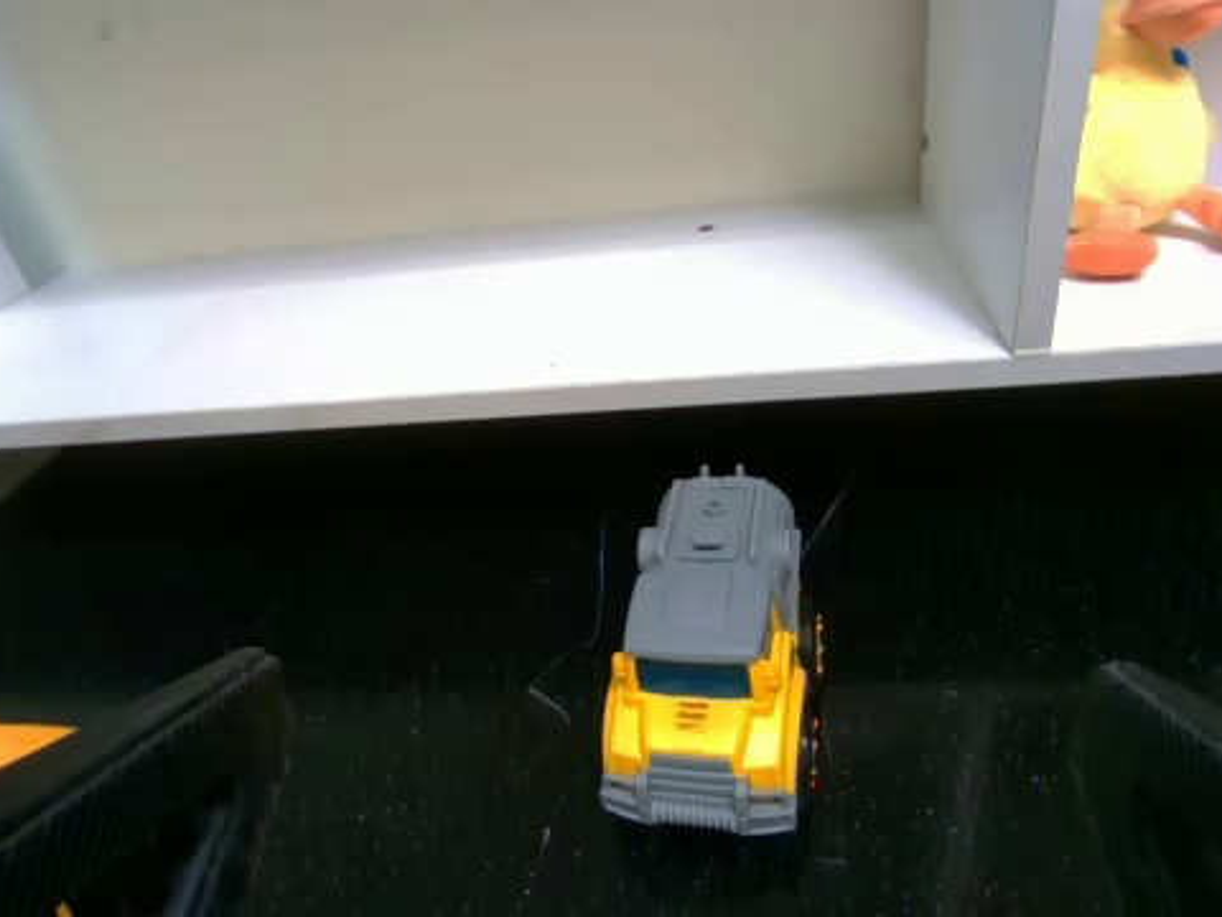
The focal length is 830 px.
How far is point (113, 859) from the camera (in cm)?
7.0
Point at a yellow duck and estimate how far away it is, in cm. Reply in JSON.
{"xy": [1146, 128], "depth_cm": 32.5}
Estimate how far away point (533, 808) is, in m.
0.268
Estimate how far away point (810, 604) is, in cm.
33.0
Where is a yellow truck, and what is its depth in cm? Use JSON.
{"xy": [711, 729], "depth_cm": 22.6}
